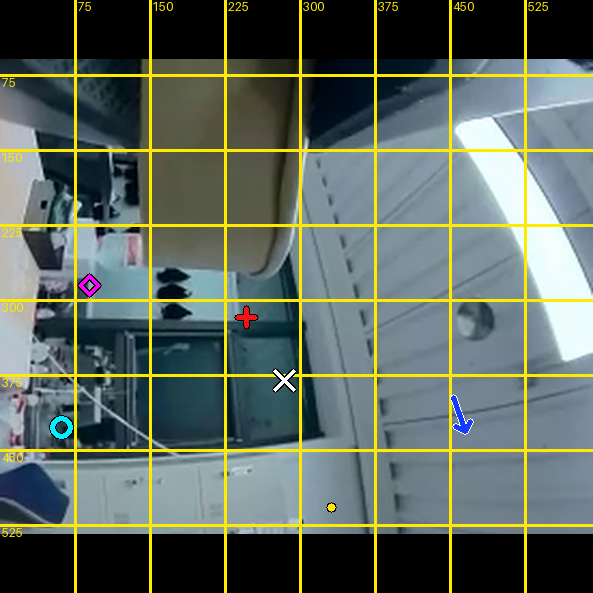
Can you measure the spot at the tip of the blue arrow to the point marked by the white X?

1.82 meters.

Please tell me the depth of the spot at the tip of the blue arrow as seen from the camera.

2.35 meters.

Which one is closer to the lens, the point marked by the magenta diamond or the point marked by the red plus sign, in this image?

The point marked by the magenta diamond.

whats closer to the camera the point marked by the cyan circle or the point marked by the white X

The point marked by the cyan circle.

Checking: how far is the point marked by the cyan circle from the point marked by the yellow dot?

2.50 meters.

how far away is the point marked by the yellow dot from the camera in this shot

2.67 meters.

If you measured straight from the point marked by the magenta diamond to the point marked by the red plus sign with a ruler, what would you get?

1.66 meters.

